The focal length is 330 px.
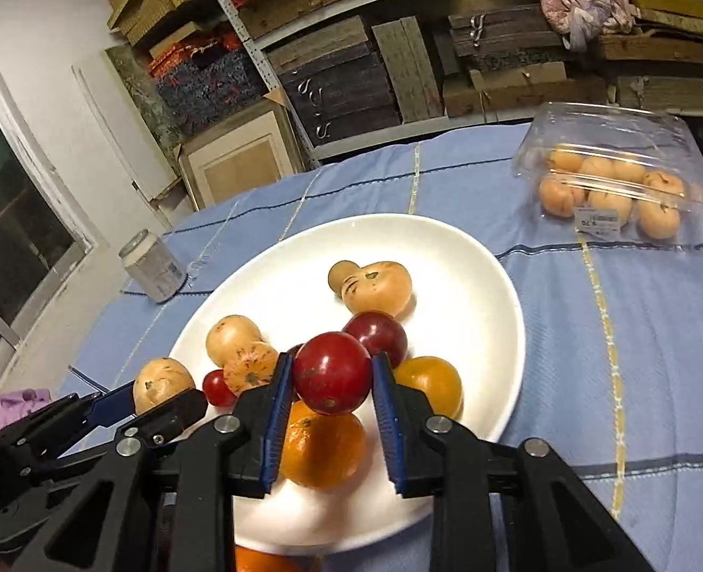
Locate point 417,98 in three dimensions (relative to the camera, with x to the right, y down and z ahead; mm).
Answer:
(249, -676, 1033)

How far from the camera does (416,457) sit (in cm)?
6.9

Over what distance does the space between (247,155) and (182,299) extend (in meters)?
1.02

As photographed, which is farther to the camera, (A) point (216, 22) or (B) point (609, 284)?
(A) point (216, 22)

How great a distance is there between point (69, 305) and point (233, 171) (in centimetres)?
91.4

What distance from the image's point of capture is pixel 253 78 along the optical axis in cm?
111.5

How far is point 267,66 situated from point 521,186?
1.17m

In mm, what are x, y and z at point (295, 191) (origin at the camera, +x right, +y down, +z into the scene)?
(-81, -139, 461)

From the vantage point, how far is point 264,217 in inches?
17.54

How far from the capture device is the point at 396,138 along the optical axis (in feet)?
3.76

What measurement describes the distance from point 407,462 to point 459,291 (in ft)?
0.52

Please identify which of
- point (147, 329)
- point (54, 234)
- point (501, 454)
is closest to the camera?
point (501, 454)

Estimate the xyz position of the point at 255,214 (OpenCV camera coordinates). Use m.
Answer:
(-0.141, -0.106, 0.463)

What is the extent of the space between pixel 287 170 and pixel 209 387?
1.13 meters

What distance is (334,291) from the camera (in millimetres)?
248

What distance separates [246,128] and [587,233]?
1256 millimetres

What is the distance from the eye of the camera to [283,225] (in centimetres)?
40.5

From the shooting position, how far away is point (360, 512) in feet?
0.43

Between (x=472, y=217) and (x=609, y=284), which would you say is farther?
(x=472, y=217)

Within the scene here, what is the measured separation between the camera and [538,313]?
188 mm

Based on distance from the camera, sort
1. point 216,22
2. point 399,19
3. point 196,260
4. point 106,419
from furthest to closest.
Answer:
point 216,22 > point 399,19 > point 196,260 > point 106,419

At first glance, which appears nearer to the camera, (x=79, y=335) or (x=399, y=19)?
(x=399, y=19)

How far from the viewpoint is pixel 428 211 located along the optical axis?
0.31 meters
